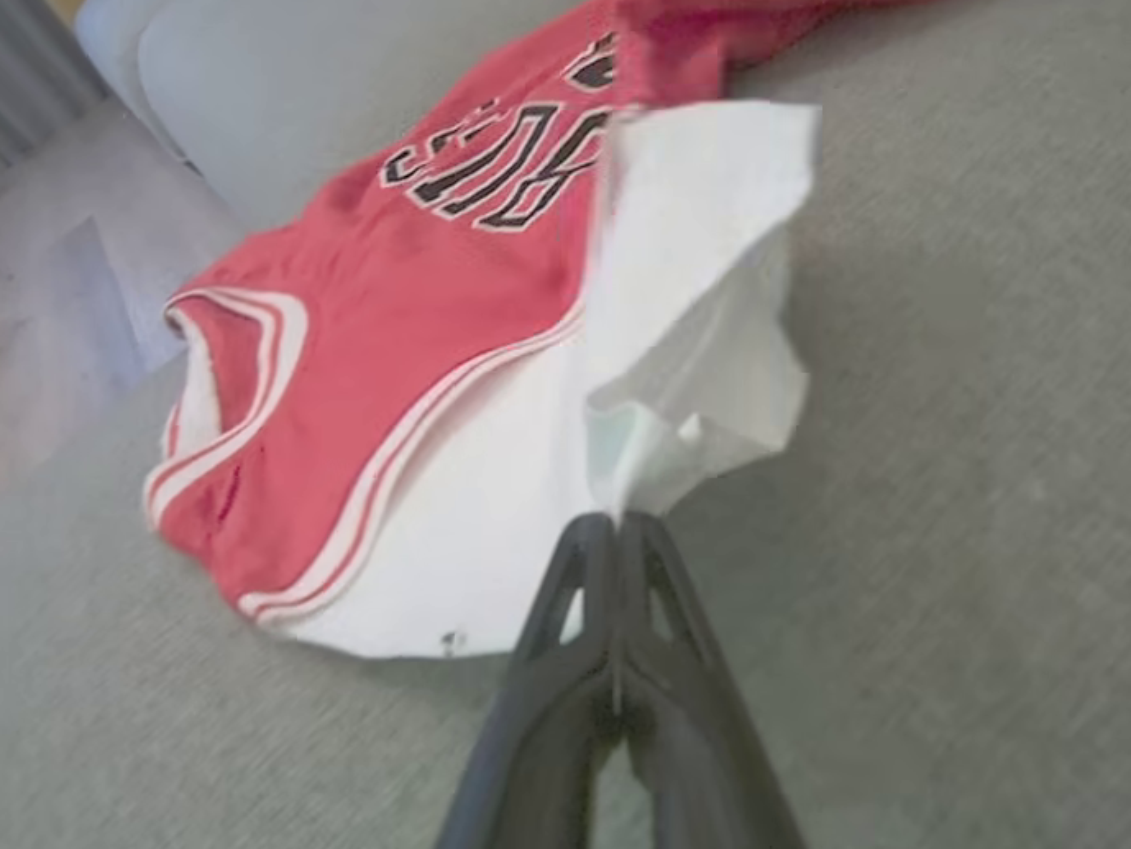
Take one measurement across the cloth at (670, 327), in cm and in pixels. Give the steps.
Actual span ≈ 12.9 cm
Opposite edges: (448, 656), (817, 112)
Span in the image = √((817 − 448)² + (656 − 112)²) = 657 px
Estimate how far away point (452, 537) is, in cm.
16.6
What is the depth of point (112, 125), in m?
2.498
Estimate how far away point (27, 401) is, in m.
1.355
